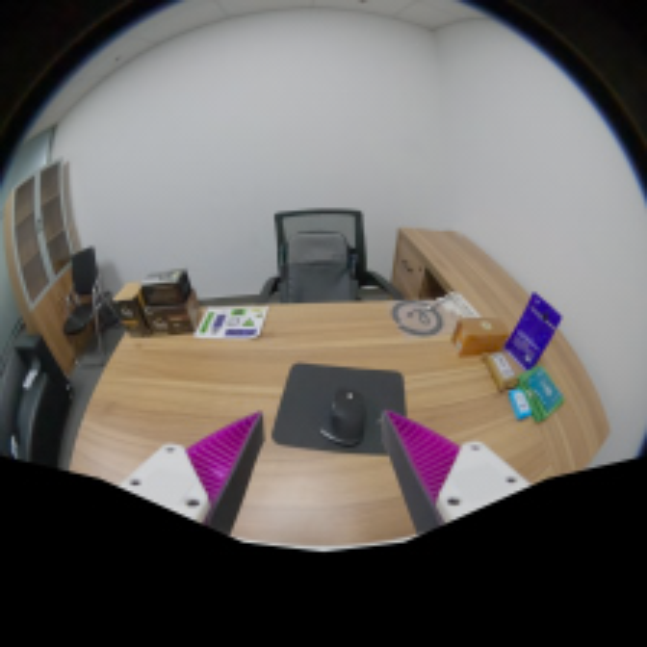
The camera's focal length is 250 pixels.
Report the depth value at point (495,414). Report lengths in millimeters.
450 mm
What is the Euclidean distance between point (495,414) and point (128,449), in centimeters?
82.0 cm
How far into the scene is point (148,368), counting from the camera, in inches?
21.4 in
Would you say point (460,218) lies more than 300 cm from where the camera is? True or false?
False
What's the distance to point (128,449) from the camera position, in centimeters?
35.9 cm
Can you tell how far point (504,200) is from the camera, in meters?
0.945 m
